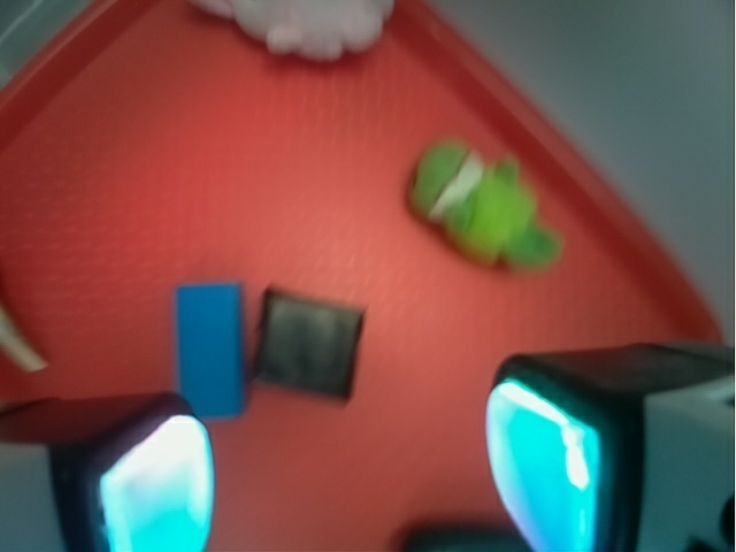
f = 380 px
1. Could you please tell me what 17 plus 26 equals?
17 plus 26 equals 43.
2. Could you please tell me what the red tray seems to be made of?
It looks like plastic.
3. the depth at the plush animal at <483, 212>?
It's 0.169 m away.
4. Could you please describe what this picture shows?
A robot gripper with two glowing fingertips is above a red tray holding a blue block, a dark square block, a green toy animal and a few partly visible items.
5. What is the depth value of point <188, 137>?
Point <188, 137> sits about 0.189 m away.
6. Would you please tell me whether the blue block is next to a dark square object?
Yes, the blue block is right beside a dark square object.
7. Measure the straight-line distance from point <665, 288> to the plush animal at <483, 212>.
Straight line: 0.121 m.
